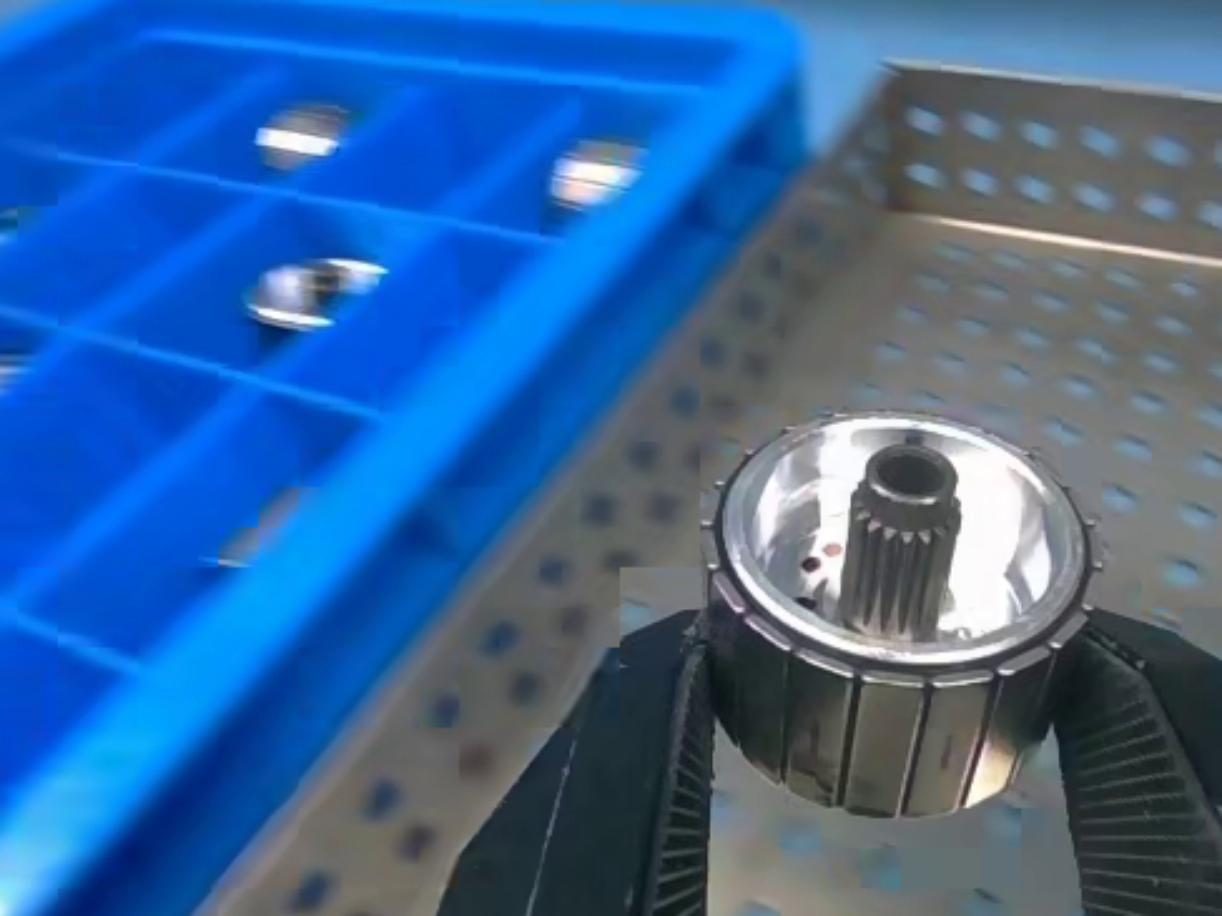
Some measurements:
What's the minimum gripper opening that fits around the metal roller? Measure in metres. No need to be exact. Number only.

0.03

